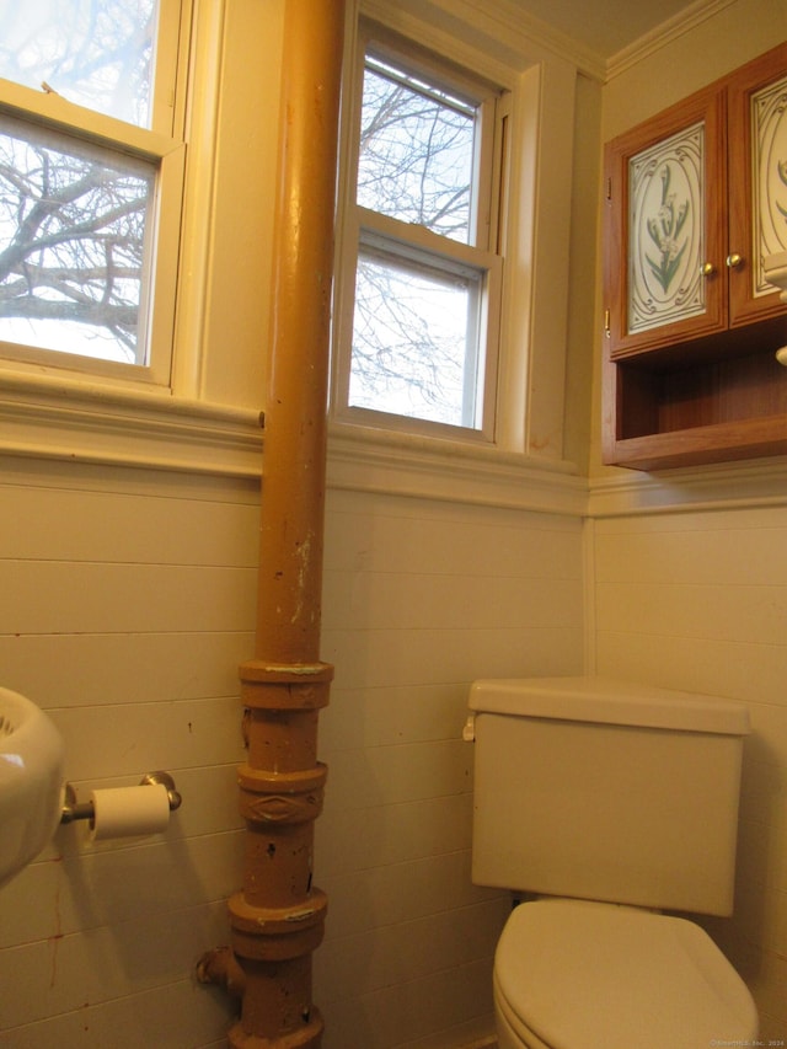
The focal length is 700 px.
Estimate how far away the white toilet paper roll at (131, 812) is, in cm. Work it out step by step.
Edge pixels: (94, 815), (170, 807)
Physical size: about 11.3 cm
Apparent size = sqrt((170 - 94)^2 + (815 - 807)^2) = 76 px
Depth = focal length * physical size / apparent size = 700 * 11.3 / 76 = 104.1 cm
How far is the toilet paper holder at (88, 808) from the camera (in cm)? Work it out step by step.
Edge pixels: (62, 809), (180, 794)
Physical size: about 18.4 cm
Apparent size = sqrt((180 - 62)^2 + (809 - 794)^2) = 119 px
Depth = focal length * physical size / apparent size = 700 * 18.4 / 119 = 108.2 cm
